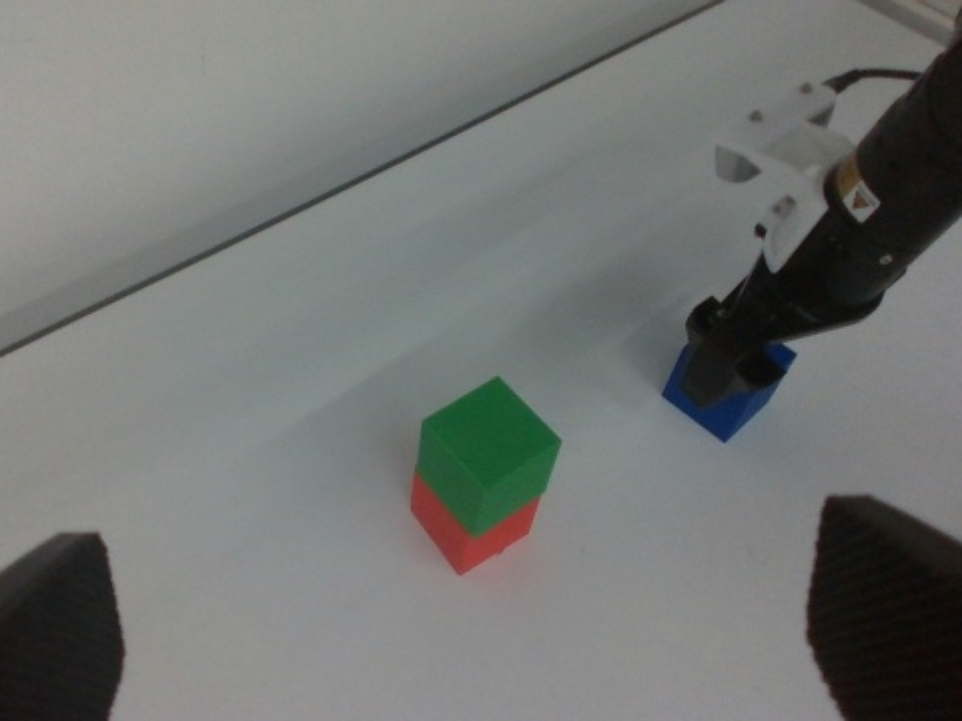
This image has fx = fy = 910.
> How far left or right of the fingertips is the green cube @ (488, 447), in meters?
right 0.028 meters
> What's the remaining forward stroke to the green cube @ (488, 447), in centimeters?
29.6 centimeters
